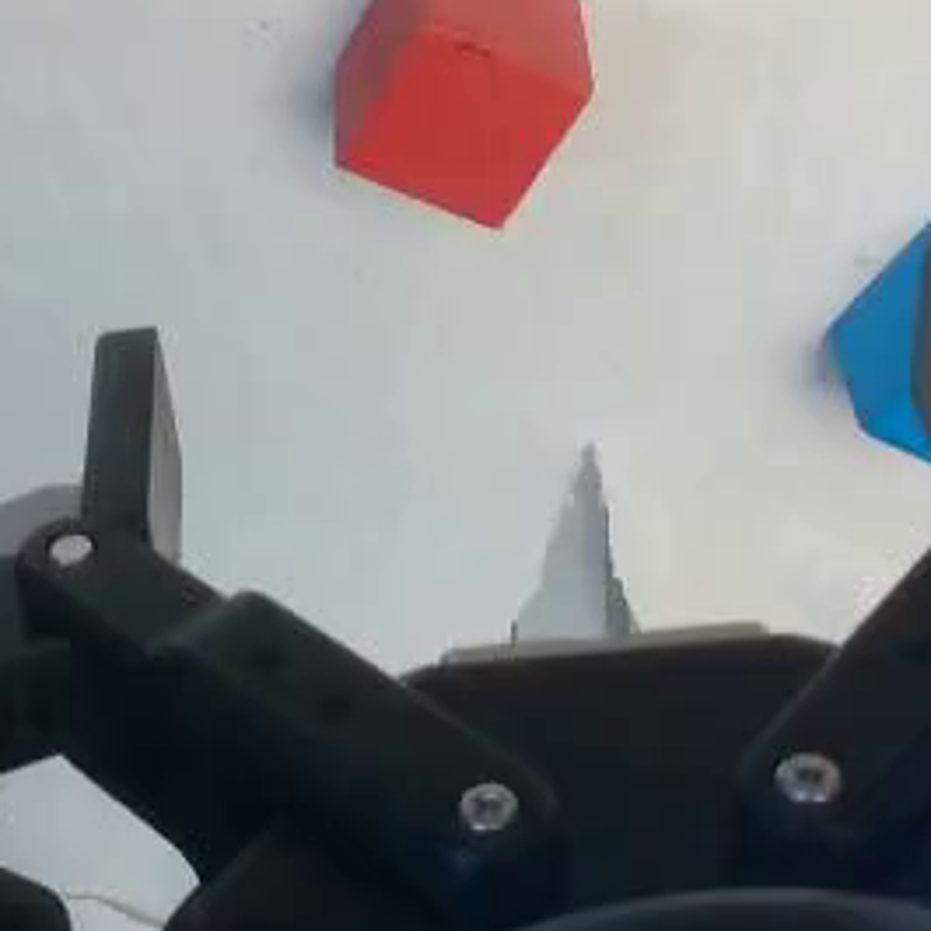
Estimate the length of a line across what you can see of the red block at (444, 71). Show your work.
True span ≈ 6.5 cm
Endpoints: (356, 32), (570, 129)
Span in the image = √((570 − 356)² + (129 − 32)²) = 235 px
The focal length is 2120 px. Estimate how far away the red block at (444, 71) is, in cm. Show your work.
Depth = focal length × true span / span in the image = 2120 × 6.5 / 235 = 58.6 cm
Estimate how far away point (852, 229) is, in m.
0.63
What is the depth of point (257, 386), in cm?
67.7
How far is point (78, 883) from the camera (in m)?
0.87
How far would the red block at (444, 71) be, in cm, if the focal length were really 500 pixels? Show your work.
Depth = focal length × true span / span in the image = 500 × 6.5 / 235 = 13.8 cm
